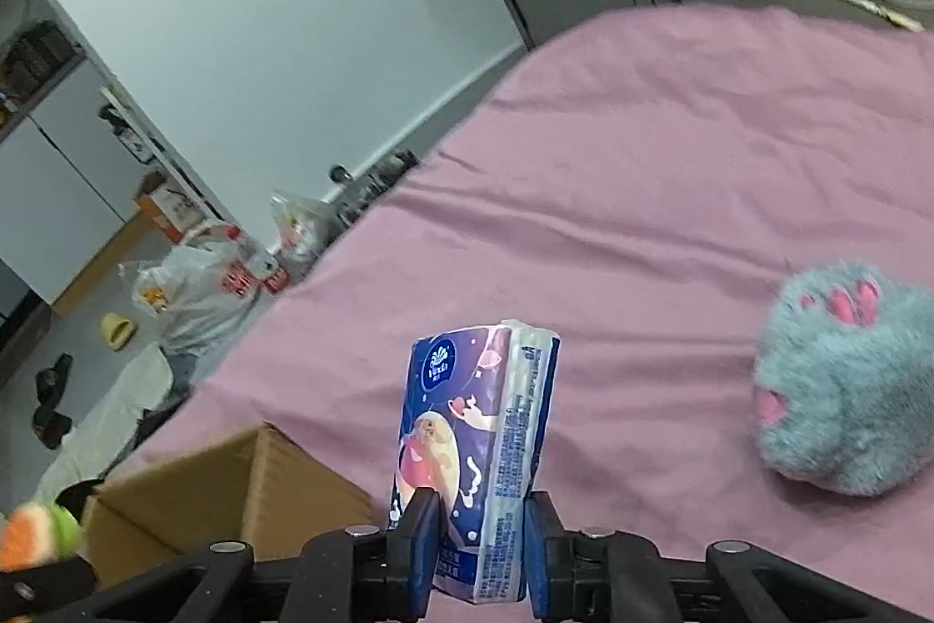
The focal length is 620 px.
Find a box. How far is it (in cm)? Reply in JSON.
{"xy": [216, 504], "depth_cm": 30.1}
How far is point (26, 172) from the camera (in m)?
1.815
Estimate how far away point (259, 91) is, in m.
1.215
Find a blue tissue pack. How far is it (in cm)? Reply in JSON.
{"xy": [478, 438], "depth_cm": 13.6}
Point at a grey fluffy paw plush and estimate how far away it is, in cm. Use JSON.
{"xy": [857, 379], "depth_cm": 17.8}
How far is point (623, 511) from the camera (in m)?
0.254
